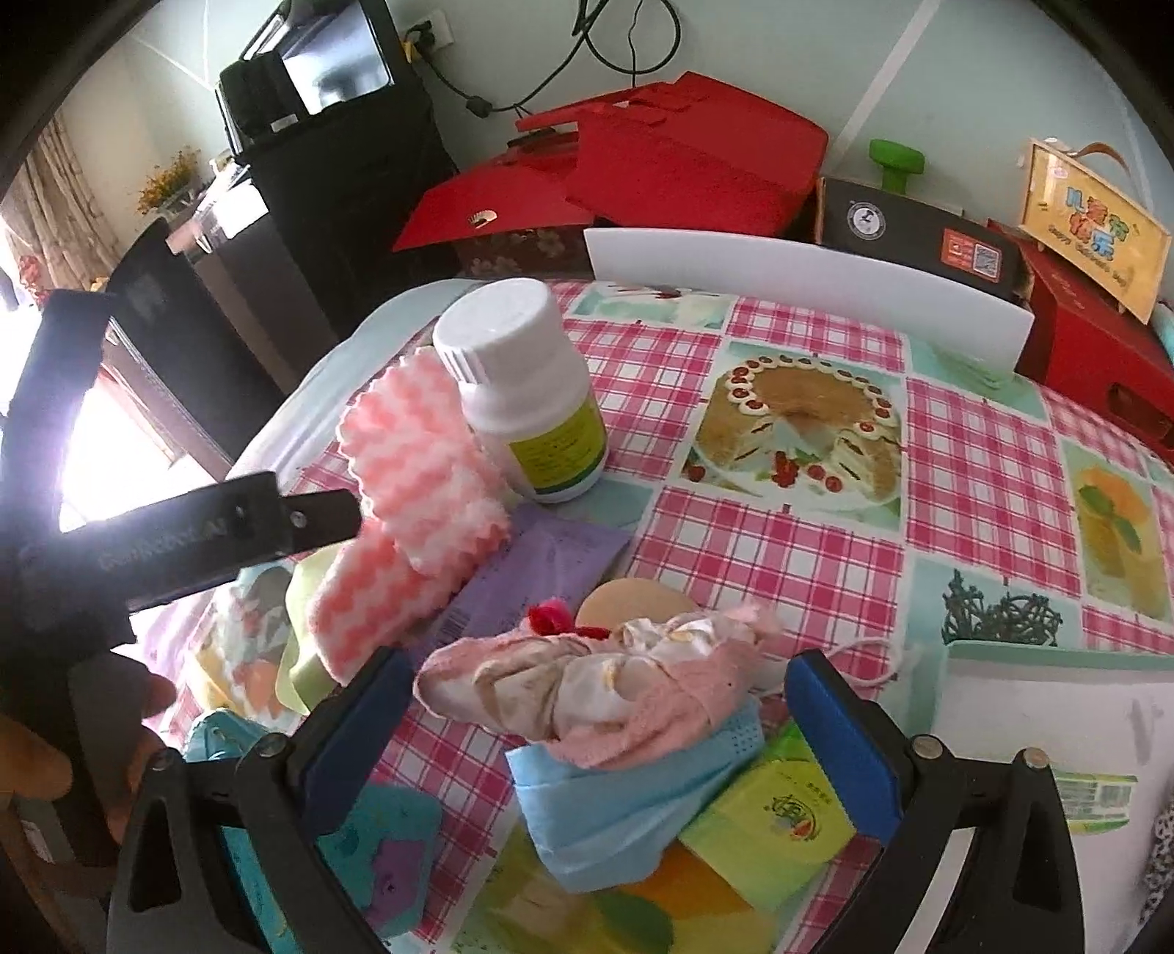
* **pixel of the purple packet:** (543, 565)
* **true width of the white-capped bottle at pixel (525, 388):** 2.2 inches
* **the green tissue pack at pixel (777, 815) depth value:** 4.3 inches
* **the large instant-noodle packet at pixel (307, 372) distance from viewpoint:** no large instant-noodle packet visible
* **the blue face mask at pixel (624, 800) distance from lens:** 4.4 inches
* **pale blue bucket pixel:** not found
